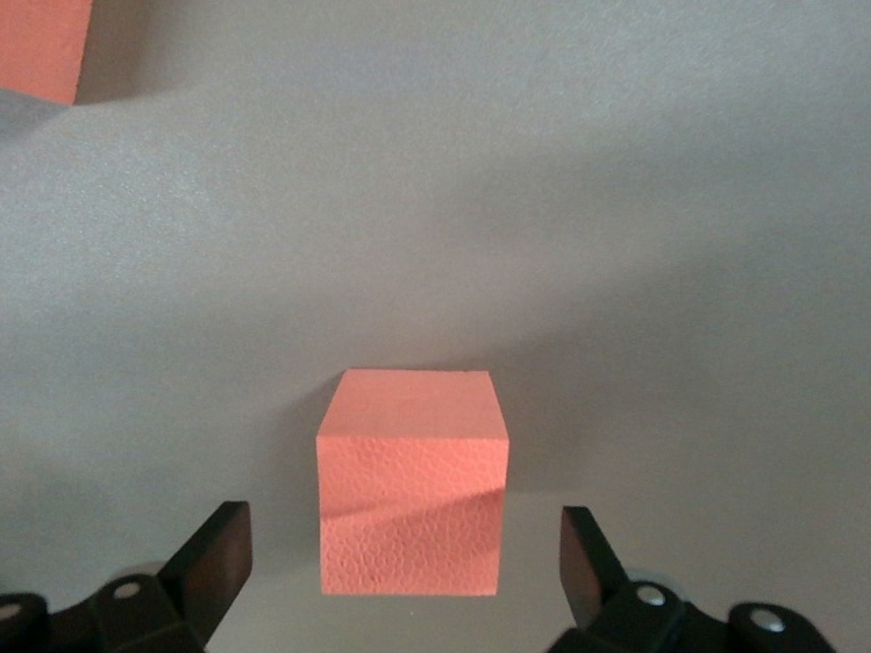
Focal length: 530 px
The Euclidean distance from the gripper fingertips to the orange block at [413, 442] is 0.029 m.
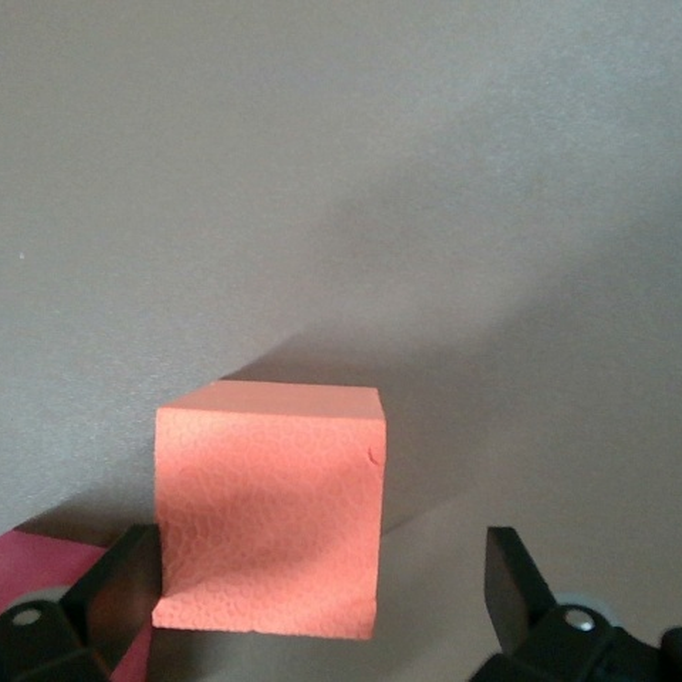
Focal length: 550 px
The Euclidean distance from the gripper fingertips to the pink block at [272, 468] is 0.040 m.
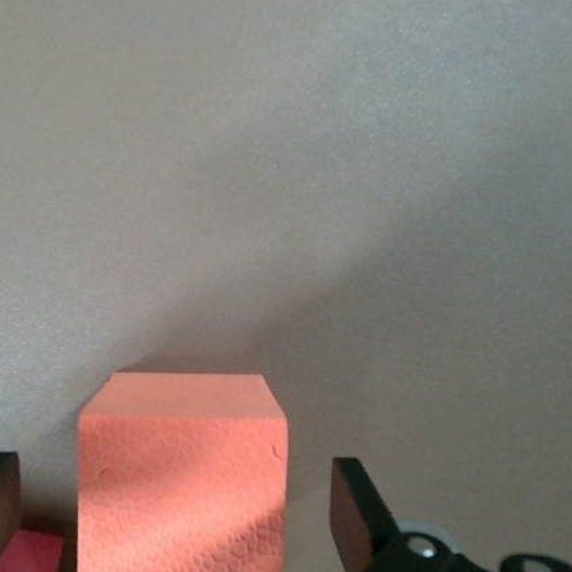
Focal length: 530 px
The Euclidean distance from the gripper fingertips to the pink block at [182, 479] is 0.016 m.
